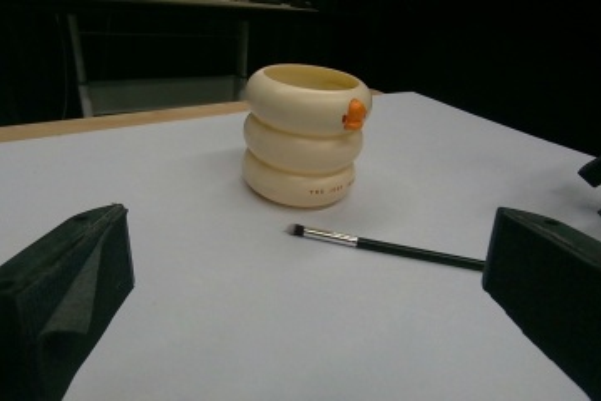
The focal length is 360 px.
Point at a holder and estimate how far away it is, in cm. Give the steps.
Pixel: (306, 132)
Edges: (245, 134), (363, 137)
Apparent size = √((363 − 245)² + (137 − 134)²) = 118 px
Actual size ≈ 9.6 cm
Distance from the camera = focal length × actual size ÷ apparent size = 360 × 9.6 ÷ 118 = 29.3 cm
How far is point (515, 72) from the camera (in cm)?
111.7
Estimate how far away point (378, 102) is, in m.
0.607
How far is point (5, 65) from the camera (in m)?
1.306
